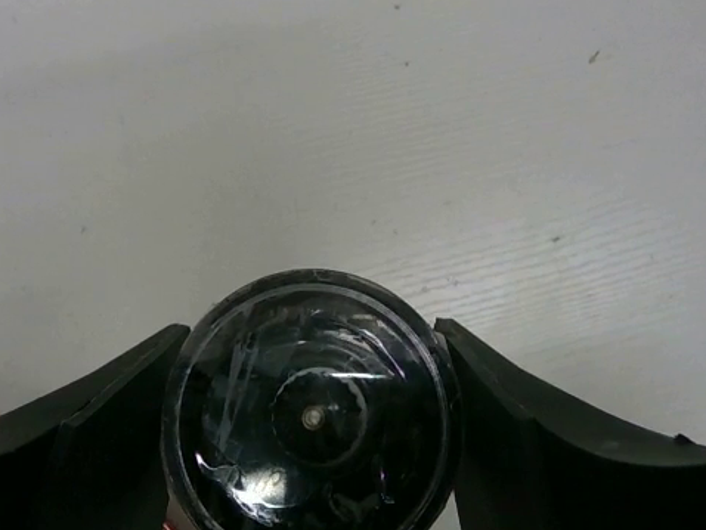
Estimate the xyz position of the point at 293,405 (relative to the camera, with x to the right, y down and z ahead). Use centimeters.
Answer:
(-1.1, 2.6, 10.7)

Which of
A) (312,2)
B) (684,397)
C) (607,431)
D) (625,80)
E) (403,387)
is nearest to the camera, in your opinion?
(607,431)

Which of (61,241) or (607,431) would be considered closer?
(607,431)

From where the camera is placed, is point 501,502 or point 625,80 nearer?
point 501,502

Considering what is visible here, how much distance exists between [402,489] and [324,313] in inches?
1.40

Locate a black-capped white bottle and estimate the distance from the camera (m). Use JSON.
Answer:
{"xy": [307, 418], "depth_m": 0.107}

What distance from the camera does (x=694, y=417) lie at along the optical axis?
0.769 feet

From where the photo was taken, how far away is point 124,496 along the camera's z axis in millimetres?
62

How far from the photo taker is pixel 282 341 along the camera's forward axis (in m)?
0.112

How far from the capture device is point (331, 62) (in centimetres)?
28.1

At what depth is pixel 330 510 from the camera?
10.5cm

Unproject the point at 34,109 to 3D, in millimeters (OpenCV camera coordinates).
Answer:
(-162, -79, 287)

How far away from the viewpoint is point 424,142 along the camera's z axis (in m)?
0.268

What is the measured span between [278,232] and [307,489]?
170 millimetres

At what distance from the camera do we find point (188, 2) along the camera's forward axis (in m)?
0.295

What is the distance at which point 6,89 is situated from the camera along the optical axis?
29.1 centimetres

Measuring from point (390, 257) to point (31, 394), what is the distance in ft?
0.567

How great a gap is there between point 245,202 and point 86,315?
8.9 cm
